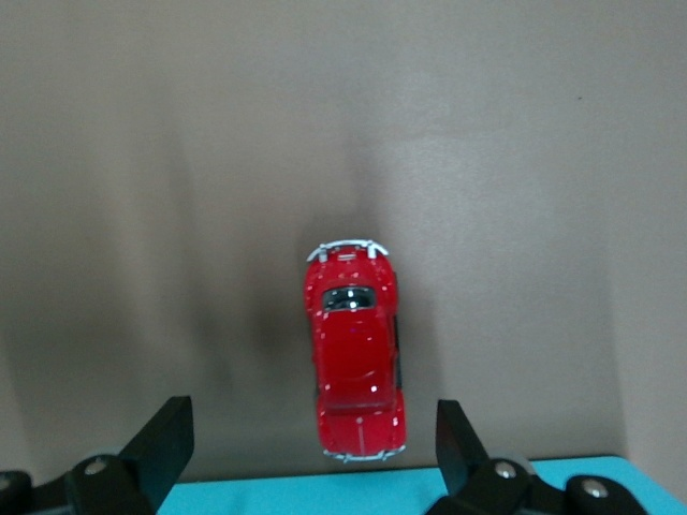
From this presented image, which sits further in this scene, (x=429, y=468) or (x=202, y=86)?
(x=429, y=468)

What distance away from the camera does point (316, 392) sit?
22.9 cm

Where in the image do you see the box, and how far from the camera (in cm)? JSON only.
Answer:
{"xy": [408, 496], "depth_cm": 20.6}

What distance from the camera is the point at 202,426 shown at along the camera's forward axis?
0.771 ft

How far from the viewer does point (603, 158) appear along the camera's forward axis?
0.206 meters

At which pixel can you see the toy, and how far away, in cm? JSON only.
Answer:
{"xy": [355, 354], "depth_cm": 18.9}

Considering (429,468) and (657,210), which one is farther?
(429,468)

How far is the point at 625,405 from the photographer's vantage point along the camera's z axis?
0.223 m

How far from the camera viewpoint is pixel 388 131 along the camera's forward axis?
209 millimetres

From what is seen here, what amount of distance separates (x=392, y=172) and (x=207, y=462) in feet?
0.636

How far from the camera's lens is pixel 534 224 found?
21.2cm

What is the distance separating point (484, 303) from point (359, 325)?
0.074 meters

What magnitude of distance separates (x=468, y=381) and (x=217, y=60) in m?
0.213

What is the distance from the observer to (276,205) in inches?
8.53

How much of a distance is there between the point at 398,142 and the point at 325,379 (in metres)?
0.122

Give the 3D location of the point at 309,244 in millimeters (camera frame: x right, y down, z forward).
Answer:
(-19, -8, 219)

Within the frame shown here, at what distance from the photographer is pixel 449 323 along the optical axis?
221 millimetres

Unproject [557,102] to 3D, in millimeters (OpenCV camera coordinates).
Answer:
(105, -78, 204)
